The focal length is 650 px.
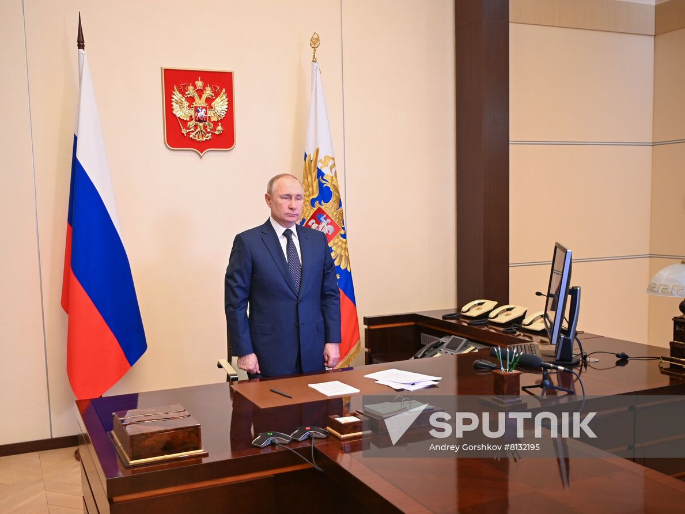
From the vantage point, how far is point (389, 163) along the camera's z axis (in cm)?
506

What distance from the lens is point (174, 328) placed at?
4.48 metres

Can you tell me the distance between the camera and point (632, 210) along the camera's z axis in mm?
5928

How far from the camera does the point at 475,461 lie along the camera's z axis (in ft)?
5.59

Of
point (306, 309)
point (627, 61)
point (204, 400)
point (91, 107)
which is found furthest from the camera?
point (627, 61)

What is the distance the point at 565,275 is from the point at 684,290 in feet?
1.97

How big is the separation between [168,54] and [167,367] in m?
2.14

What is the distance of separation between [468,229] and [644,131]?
2129 millimetres

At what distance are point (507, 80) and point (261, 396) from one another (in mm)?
3519

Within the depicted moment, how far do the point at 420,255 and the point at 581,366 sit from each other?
7.94ft

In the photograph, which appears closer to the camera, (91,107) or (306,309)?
(306,309)

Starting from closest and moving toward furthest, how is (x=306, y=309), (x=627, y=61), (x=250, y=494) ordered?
(x=250, y=494)
(x=306, y=309)
(x=627, y=61)

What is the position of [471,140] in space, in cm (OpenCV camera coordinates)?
(100, -91, 504)

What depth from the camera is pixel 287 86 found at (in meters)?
4.69

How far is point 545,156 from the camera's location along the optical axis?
18.1 feet

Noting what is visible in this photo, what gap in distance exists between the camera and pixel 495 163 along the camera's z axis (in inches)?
195

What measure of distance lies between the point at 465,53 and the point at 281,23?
1464 millimetres

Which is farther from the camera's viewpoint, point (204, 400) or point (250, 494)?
point (204, 400)

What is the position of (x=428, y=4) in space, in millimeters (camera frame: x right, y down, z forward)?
(683, -1993, 5115)

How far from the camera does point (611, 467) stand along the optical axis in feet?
5.37

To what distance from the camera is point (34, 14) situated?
401 cm

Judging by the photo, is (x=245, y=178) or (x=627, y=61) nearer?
(x=245, y=178)

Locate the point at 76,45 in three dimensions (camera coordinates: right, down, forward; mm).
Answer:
(-1699, -1350, 4106)
